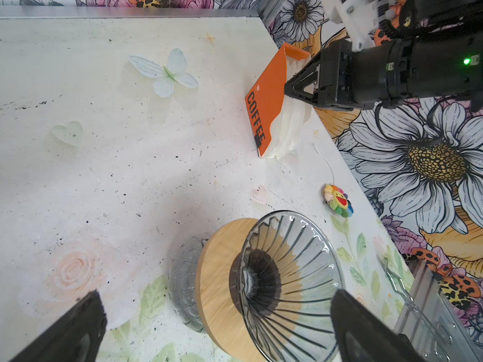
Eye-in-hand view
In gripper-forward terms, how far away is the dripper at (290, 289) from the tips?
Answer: 0.095 m
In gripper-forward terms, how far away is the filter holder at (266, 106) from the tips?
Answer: 0.348 m
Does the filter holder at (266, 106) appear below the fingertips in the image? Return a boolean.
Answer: False
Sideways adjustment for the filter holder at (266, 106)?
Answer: 0.088 m to the right
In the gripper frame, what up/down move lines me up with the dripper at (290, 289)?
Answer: 0.112 m down
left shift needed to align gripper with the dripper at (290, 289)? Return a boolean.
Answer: False
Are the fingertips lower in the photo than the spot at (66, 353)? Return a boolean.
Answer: False
